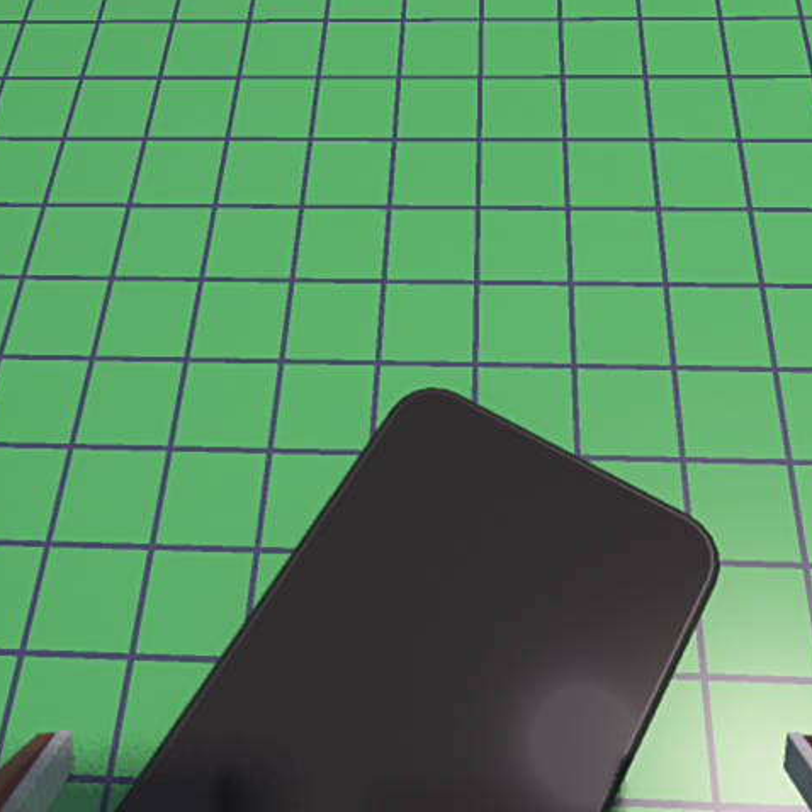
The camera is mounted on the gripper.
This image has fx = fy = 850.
<question>Tell me whether the surface at column 284, row 427 is left or right of the end effector.</question>
<answer>Left</answer>
<question>Tell me whether the surface at column 799, row 143 is left or right of the end effector.</question>
<answer>Right</answer>
<question>Along the gripper's forward direction, how far do the fingertips have left to the phone (centimeters)?</question>
<answer>4.4 centimetres</answer>
<question>Looking at this wrist-camera photo, should the end effector go up or down to be pointed right at the surface at column 284, row 427?</question>
<answer>Up</answer>
<question>How far apart sideways are the gripper tips and the phone, and in what direction (centimeters)?</question>
<answer>Right 0.3 centimetres</answer>
<question>How far must you still advance to be level with the surface at column 799, row 143 (centimeters)?</question>
<answer>12.0 centimetres</answer>
